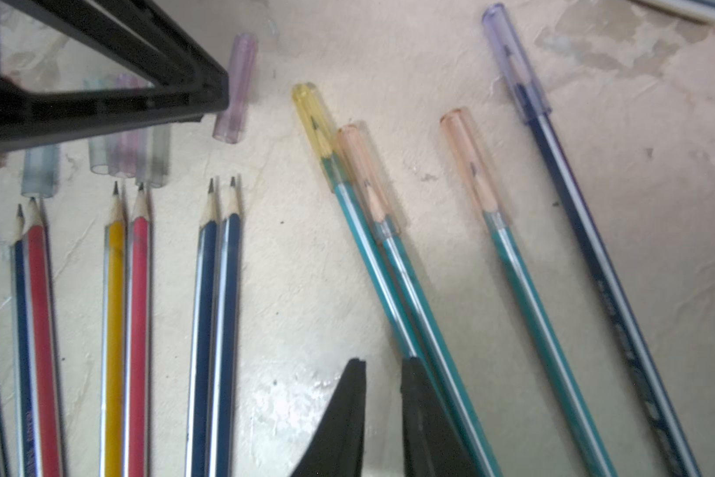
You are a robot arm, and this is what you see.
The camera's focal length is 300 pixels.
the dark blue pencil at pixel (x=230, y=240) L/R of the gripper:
Left.
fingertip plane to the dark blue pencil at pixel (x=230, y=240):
4 cm.
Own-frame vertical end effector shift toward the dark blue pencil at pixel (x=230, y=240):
Up.
